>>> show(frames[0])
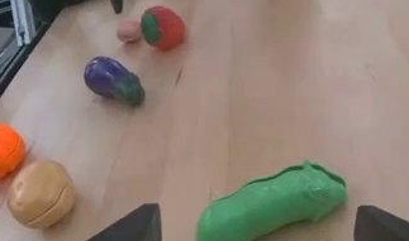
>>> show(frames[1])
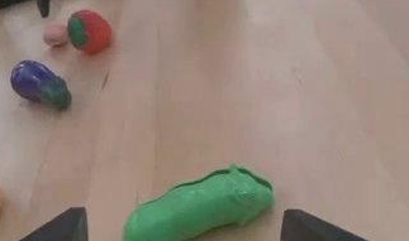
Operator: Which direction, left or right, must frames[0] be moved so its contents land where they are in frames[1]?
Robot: left
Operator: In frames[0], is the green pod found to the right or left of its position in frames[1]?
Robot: right
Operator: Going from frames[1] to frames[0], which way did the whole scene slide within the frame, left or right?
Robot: right
